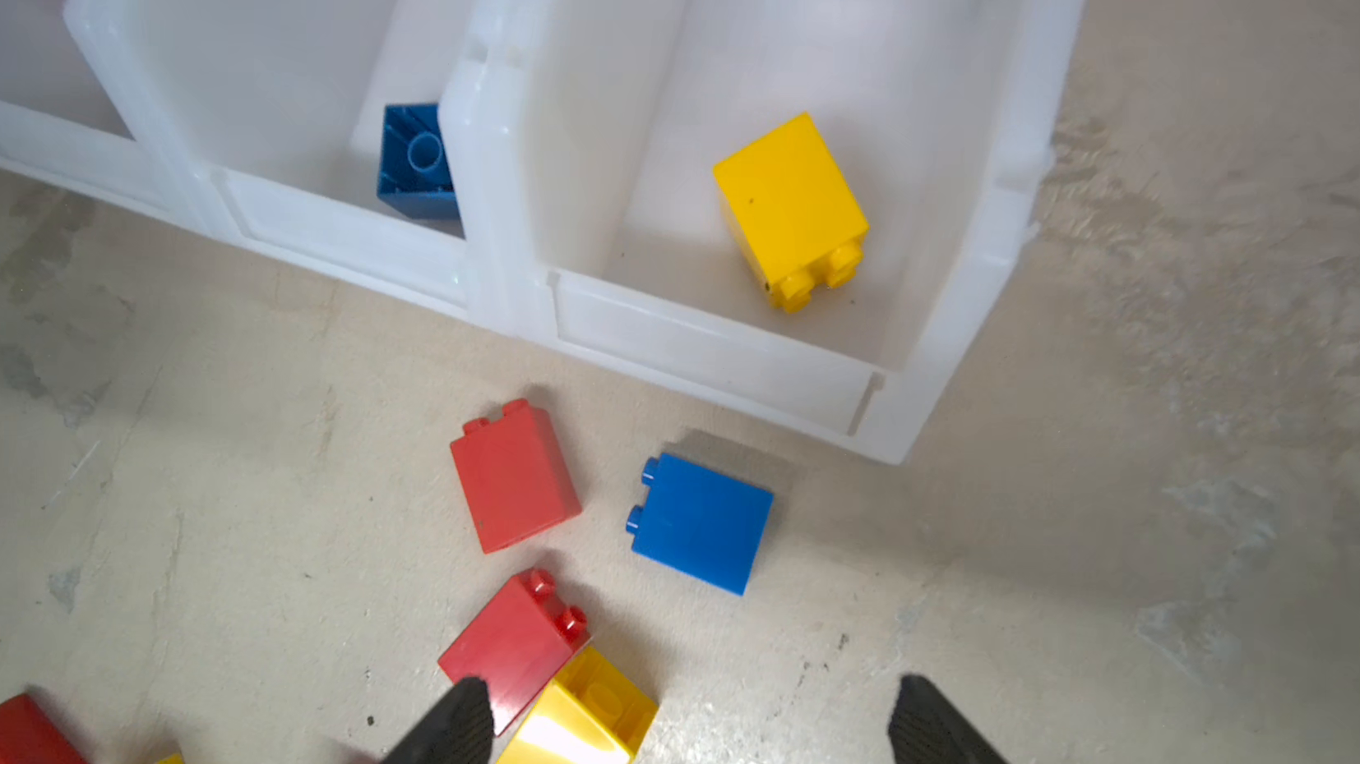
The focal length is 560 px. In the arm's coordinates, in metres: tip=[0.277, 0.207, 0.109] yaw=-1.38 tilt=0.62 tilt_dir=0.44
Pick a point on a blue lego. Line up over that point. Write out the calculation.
Blue lego: at (698, 525)
Where the gripper would land: (736, 600)
Offset right in the image ≈ -0.011 m
Offset up in the image ≈ 0.024 m
Image right, in the arm's axes = (cos(yaw), sin(yaw)) = (cos(-1.38), sin(-1.38)) = (0.190, -0.982)
Image up, in the arm's axes = (-sin(yaw), cos(yaw)) = (0.982, 0.190)
Move = offset right × image right + offset up × image up = -0.011 × (0.190, -0.982) + 0.024 × (0.982, 0.190) = (0.021, 0.015) m
Goal = tip + move = (0.277, 0.207) + (0.021, 0.015) = (0.298, 0.222) m
Distance to move = √(0.021² + 0.015²) = 0.026 m
Lined up already (within 0.02 m)? 0.026 ≥ 0.02, so no
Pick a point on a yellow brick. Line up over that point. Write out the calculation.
Yellow brick: at (792, 210)
Where the gripper would land: (736, 600)
Offset right in the image ≈ 0.021 m
Offset up in the image ≈ 0.109 m
Image right, in the arm's axes = (cos(yaw), sin(yaw)) = (cos(-1.38), sin(-1.38)) = (0.190, -0.982)
Image up, in the arm's axes = (-sin(yaw), cos(yaw)) = (0.982, 0.190)
Move = offset right × image right + offset up × image up = 0.021 × (0.190, -0.982) + 0.109 × (0.982, 0.190) = (0.111, 0.000) m
Goal = tip + move = (0.277, 0.207) + (0.111, 0.000) = (0.388, 0.207) m
Distance to move = √(0.111² + 0.000²) = 0.111 m
Lined up already (within 0.02 m)? 0.111 ≥ 0.02, so no
